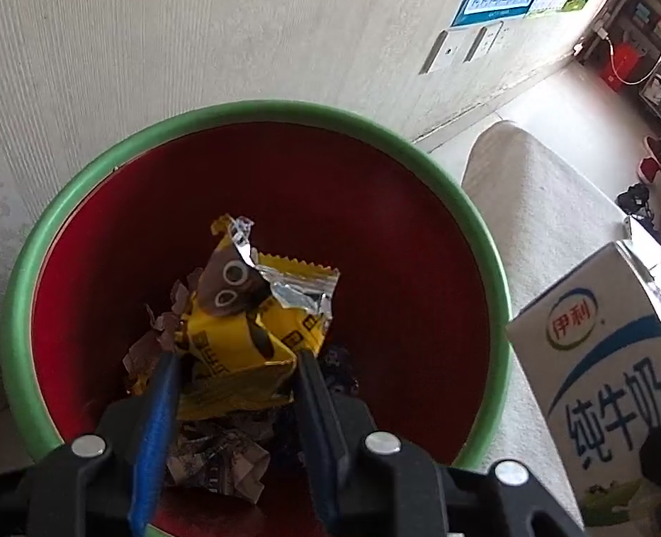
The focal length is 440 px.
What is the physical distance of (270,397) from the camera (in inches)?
4.75

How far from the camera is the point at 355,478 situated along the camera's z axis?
0.076 m

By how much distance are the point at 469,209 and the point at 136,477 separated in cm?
21.3

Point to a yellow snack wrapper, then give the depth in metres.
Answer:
[242,334], 0.115 metres

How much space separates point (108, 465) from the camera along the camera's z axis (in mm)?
70

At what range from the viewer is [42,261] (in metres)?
0.165

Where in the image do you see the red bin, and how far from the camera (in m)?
(384, 234), 0.284 m

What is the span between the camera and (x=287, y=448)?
344mm

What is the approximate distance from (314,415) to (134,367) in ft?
0.910

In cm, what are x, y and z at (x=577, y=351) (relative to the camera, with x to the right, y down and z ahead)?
(8.1, 2.6, 12.2)

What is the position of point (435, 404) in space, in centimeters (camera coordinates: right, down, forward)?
(6.1, 7.5, 23.4)

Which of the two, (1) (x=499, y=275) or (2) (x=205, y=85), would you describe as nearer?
(1) (x=499, y=275)

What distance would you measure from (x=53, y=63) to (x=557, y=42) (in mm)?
1670

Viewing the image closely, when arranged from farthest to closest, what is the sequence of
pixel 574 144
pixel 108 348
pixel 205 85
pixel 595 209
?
1. pixel 574 144
2. pixel 595 209
3. pixel 205 85
4. pixel 108 348

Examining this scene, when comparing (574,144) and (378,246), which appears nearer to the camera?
(378,246)

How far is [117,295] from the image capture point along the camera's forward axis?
10.48 inches

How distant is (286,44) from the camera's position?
14.59 inches

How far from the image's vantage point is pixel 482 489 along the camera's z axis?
7.4 cm

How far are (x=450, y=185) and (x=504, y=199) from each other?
129mm
